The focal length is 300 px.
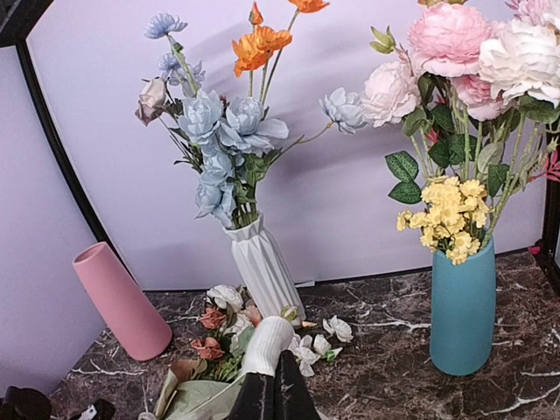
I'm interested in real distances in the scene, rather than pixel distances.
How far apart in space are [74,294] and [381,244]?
854mm

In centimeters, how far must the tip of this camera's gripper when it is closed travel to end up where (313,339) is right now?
45.9

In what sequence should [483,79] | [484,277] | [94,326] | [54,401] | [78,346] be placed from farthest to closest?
[94,326]
[78,346]
[54,401]
[484,277]
[483,79]

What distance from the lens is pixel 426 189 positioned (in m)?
0.28

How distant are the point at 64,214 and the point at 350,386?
87.8cm

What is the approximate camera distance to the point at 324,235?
2.044 ft

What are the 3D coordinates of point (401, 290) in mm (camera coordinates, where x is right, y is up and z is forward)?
(255, -156, 541)

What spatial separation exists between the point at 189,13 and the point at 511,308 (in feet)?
2.62

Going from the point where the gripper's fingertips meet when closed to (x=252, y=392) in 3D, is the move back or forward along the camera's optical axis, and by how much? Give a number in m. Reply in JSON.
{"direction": "back", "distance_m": 0.027}

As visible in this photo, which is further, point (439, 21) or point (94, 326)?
point (94, 326)

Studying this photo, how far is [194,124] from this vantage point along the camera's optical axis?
0.31 m

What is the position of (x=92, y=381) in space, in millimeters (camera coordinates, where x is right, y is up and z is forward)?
(-438, -415, 559)

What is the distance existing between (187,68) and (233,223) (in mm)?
256

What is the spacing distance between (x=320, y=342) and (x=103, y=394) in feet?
1.64

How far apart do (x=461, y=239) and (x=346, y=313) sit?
0.34m

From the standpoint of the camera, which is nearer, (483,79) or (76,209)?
(483,79)

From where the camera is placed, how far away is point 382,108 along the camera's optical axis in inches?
11.22

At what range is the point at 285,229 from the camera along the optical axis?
647 mm

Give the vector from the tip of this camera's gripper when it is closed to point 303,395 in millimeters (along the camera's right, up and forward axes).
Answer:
(7, 6, -29)

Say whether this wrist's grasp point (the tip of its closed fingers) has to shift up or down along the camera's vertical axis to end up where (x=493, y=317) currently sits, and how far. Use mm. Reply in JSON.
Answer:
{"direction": "down", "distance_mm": 82}

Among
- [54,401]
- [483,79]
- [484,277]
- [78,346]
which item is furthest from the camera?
[78,346]

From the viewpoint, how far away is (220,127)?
32.3 centimetres

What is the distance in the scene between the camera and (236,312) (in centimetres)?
53.7

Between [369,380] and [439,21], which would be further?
[369,380]

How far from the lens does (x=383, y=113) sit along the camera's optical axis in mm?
287

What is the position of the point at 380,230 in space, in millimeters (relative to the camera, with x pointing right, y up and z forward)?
(218, -40, 577)

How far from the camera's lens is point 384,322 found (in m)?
0.48
